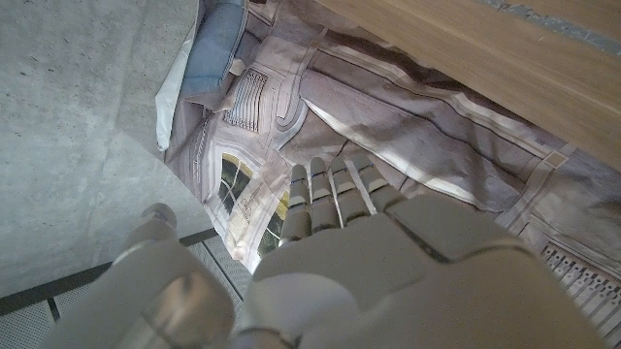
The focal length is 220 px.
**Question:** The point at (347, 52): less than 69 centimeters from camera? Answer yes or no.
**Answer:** Yes

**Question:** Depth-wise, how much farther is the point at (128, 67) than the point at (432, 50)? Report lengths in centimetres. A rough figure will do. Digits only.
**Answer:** 35

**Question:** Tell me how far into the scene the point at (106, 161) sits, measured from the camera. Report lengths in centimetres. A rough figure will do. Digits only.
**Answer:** 93

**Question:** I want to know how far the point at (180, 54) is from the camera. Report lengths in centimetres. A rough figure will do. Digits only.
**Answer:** 82

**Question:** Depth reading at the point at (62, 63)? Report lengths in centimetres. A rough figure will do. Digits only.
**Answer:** 66

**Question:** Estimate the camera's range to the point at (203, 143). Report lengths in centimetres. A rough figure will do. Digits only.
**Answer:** 83

